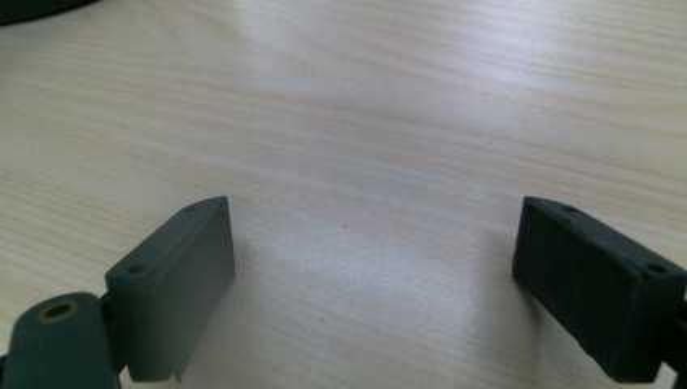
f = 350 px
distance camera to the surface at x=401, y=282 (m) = 0.123
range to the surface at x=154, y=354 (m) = 0.069
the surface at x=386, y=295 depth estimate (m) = 0.121
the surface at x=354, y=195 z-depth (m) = 0.139
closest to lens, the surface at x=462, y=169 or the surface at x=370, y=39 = surface at x=462, y=169
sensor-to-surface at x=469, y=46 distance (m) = 0.176
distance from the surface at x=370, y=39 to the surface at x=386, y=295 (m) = 0.129
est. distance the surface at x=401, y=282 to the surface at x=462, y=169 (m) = 0.054
